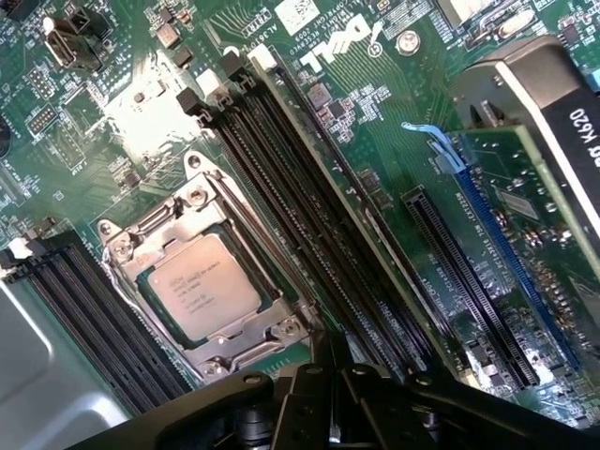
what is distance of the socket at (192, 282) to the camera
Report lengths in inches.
Around 6.3 inches.
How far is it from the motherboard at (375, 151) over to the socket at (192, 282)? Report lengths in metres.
Around 0.094 metres.
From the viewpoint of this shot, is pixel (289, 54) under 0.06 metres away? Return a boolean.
False
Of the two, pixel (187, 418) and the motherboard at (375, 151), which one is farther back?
The motherboard at (375, 151).
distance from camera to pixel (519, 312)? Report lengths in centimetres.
Around 14.6 centimetres.
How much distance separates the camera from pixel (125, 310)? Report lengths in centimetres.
Around 17.8 centimetres.
